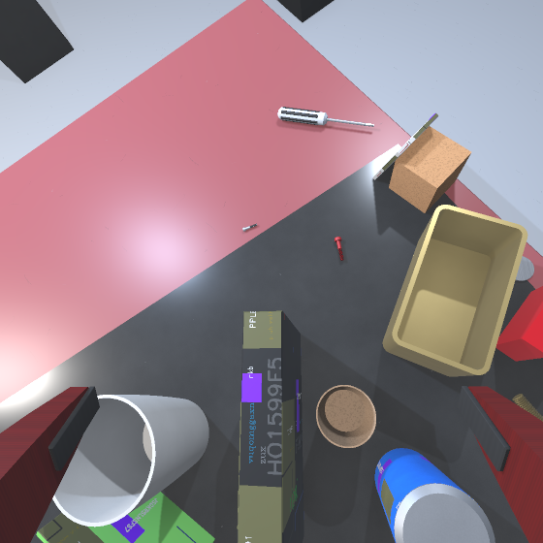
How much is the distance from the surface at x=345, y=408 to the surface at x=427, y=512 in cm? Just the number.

14

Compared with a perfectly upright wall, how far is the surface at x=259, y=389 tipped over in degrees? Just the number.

90

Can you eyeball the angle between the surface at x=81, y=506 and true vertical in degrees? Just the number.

1

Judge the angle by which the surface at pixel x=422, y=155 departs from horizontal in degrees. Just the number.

0

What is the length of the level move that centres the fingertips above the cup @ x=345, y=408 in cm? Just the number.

3

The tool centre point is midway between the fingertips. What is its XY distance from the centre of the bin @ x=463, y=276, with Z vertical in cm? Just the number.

14

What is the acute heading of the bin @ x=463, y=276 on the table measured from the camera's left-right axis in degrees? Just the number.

66

